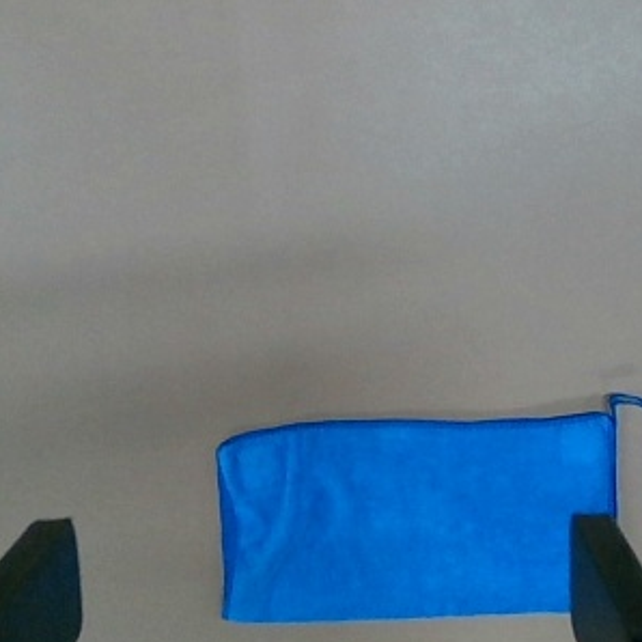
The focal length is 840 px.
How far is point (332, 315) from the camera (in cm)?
60.1
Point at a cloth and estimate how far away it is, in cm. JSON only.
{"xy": [354, 520], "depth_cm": 61.6}
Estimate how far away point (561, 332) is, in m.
0.595
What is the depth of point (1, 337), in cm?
61.3
